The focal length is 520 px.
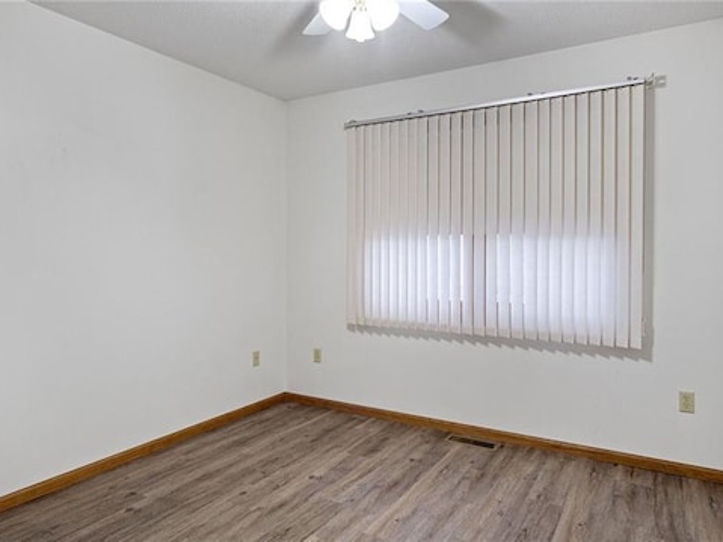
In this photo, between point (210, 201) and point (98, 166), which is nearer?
point (98, 166)

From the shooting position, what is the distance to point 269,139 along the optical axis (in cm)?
399

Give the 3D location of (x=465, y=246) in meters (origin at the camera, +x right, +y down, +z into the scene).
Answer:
(0.66, -0.15, 3.31)

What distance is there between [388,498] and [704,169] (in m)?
2.32

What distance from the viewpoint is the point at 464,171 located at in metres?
3.31

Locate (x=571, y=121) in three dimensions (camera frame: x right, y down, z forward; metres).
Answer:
(1.19, -0.85, 2.95)

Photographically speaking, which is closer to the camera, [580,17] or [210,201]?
[580,17]

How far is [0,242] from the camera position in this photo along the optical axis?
2365 mm

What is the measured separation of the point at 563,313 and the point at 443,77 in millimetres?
1707

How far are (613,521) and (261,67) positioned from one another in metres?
3.16

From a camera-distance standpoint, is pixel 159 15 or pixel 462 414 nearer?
pixel 159 15

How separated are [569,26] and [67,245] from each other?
9.34 ft

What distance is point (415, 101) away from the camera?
3.55 metres

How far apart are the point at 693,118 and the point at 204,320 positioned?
10.2ft

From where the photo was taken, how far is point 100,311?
282 centimetres

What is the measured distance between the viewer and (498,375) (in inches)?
129

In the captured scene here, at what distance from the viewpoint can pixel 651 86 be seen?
2798mm

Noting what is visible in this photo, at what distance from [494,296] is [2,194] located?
2673 mm

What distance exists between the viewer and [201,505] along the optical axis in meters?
2.45

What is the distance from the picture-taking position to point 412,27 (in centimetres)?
275

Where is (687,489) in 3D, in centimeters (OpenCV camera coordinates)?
(163, 110, 261)
